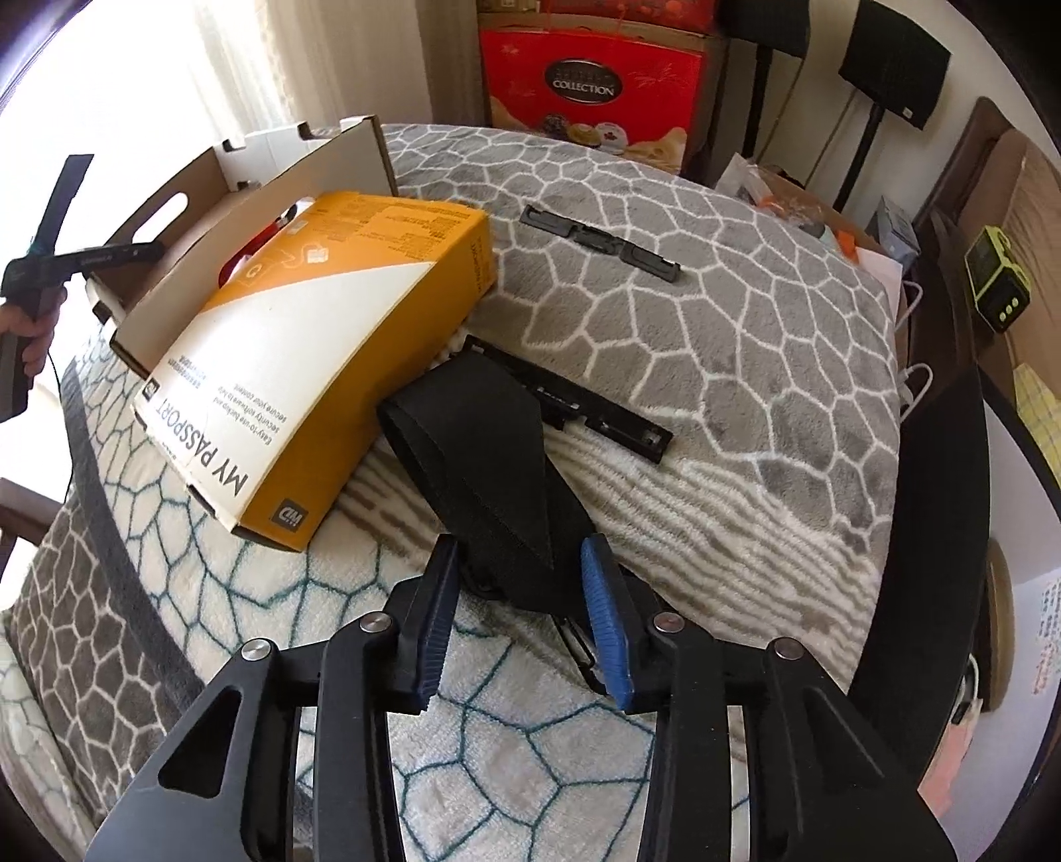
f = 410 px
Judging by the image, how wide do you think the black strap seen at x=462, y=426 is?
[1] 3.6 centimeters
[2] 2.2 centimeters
[1]
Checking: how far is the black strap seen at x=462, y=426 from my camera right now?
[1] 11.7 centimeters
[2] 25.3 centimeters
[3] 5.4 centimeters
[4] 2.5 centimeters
[1]
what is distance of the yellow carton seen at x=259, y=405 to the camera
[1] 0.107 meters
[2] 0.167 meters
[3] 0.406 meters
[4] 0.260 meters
[1]
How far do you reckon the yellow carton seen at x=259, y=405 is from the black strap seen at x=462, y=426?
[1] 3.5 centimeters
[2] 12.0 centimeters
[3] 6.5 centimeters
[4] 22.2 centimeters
[3]
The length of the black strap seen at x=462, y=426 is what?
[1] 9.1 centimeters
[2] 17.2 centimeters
[1]
